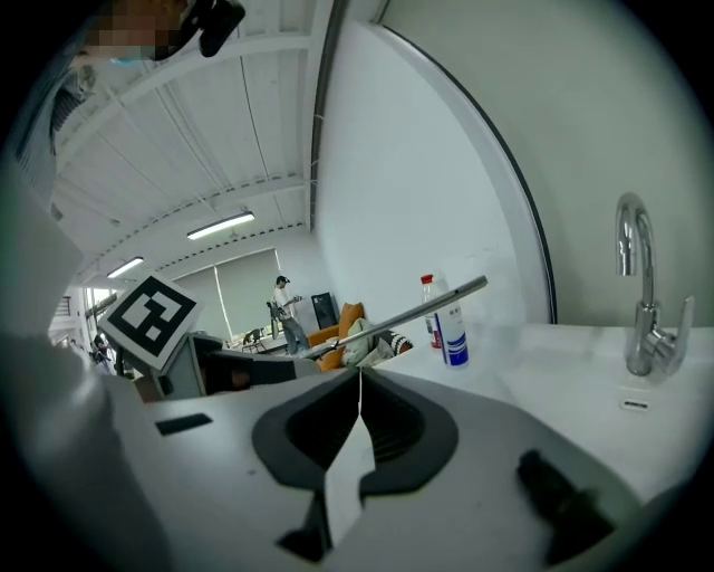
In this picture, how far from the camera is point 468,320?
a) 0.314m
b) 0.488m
b
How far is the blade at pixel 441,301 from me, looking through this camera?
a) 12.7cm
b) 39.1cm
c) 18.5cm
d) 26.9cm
a
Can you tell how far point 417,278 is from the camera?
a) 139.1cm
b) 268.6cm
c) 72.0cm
c
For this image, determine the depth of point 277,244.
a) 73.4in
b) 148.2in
b
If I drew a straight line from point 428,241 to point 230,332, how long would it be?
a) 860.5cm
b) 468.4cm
b
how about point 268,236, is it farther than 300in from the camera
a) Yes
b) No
b
